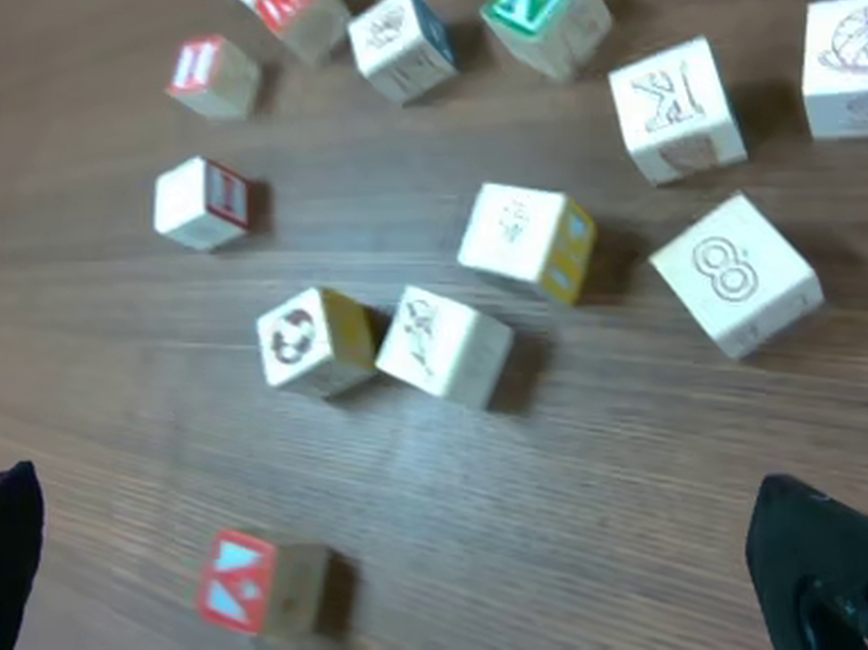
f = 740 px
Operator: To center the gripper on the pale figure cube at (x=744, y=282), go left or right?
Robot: Right
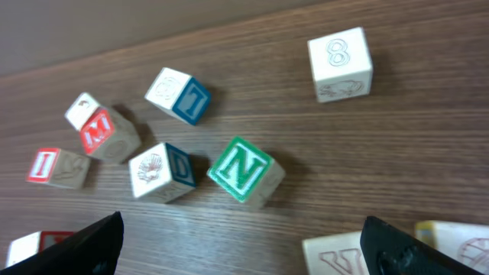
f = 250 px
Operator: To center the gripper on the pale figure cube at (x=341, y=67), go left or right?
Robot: Right
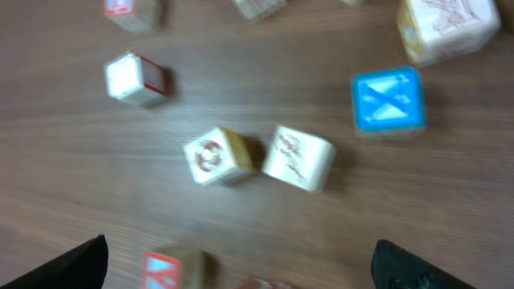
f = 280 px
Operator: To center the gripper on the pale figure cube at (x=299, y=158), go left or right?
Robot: Right
